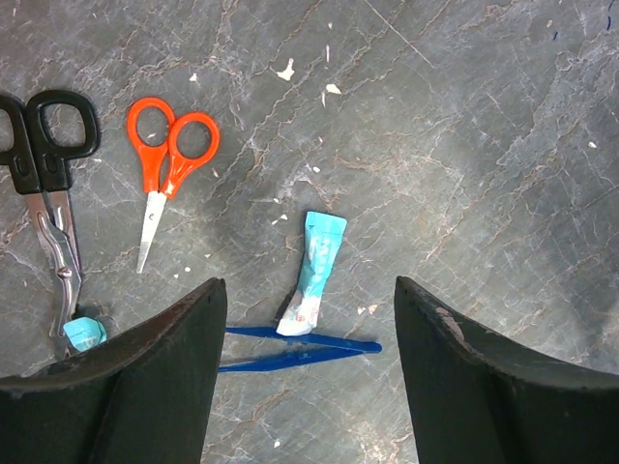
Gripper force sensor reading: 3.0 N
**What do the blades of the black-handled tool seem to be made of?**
They seem to be made of shiny metal.

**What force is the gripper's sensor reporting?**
The gripper's force sensor is reporting 3.0 N.

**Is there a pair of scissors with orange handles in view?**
Yes, there is.

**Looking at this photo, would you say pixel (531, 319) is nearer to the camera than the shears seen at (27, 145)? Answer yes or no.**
no

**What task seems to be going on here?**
Picking up or sorting small tools

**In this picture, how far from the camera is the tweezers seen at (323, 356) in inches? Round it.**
I'd say 10 inches.

